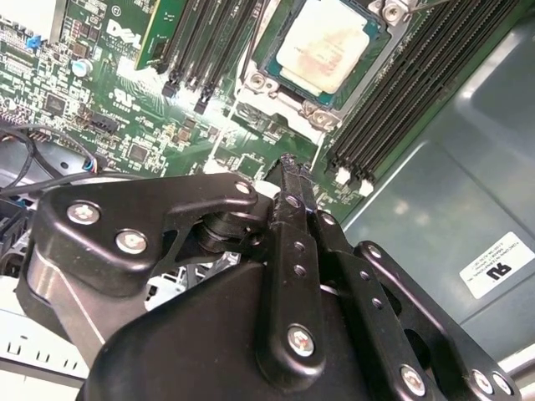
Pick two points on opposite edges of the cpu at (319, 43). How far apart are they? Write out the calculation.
Actual size: about 4.3 cm
Opposite edges: (290, 26), (355, 65)
Apparent size = sqrt((355 - 290)^2 + (65 - 26)^2) = 76 px
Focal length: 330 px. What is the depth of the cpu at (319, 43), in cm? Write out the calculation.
Depth = focal length * actual size / apparent size = 330 * 4.3 / 76 = 18.7 cm
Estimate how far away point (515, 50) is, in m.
0.189
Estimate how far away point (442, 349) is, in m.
0.090
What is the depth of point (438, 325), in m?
0.095
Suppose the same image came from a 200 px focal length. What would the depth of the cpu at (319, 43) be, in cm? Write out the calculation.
Depth = focal length * actual size / apparent size = 200 * 4.3 / 76 = 11.3 cm
